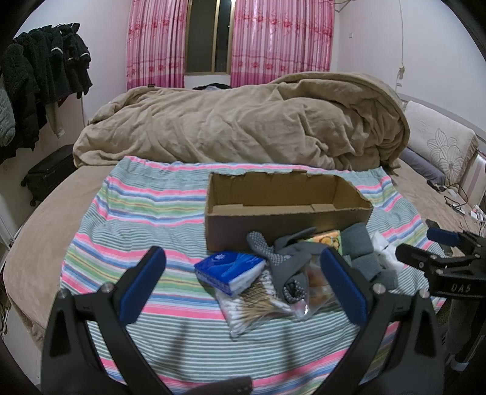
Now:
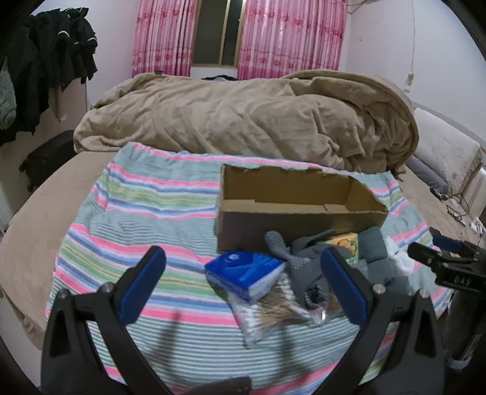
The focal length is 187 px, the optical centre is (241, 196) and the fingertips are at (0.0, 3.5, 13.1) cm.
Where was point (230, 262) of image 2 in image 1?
[216, 261]
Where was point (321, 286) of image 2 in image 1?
[298, 280]
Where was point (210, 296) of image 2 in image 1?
[200, 293]
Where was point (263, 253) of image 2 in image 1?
[246, 253]
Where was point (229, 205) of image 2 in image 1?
[217, 210]
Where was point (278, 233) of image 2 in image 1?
[260, 234]
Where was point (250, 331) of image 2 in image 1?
[233, 323]
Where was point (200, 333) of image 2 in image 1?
[191, 327]
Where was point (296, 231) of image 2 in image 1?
[279, 230]
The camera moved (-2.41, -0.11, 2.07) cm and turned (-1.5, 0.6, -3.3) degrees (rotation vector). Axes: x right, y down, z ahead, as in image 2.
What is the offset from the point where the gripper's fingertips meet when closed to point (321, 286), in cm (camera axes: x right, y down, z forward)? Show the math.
Same point in image 1: (298, 280)
Lens distortion: too large to triangulate
Depth ≈ 14.8 cm
Right of the camera ≈ 7.5 cm
Down from the camera ≈ 8.3 cm
Offset = (right, down, depth) - fingertips = (7.5, 8.3, 14.8) - (0.0, 3.5, 13.1) = (7.5, 4.8, 1.7) cm
Between the fingers? no
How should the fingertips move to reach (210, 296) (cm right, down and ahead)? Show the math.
Same point in image 1: (200, 293)
Lens distortion: too large to triangulate
Depth ≈ 18.1 cm
Right of the camera ≈ -3.3 cm
Down from the camera ≈ 10.9 cm
Offset = (right, down, depth) - fingertips = (-3.3, 10.9, 18.1) - (0.0, 3.5, 13.1) = (-3.3, 7.4, 5.0) cm
Between the fingers? no
